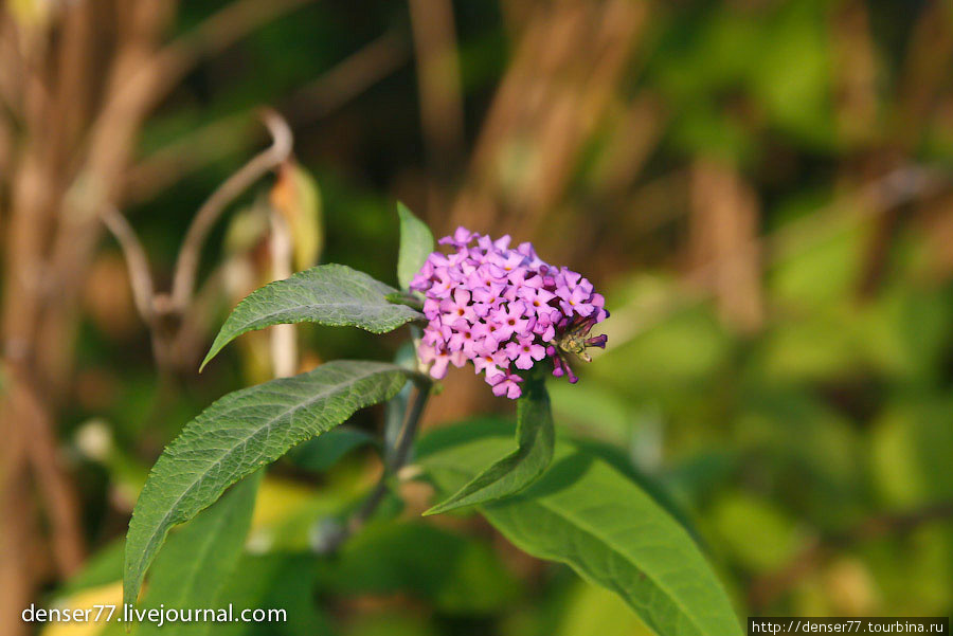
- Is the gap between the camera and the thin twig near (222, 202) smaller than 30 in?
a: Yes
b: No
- a
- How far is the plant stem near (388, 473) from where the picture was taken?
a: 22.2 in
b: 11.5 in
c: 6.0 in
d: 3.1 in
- b
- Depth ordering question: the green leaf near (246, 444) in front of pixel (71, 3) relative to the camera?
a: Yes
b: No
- a
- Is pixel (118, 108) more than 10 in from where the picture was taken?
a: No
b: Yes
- b
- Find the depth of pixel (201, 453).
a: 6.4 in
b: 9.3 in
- b
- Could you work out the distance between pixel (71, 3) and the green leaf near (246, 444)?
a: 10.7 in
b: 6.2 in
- a
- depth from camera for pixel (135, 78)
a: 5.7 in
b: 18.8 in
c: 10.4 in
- b
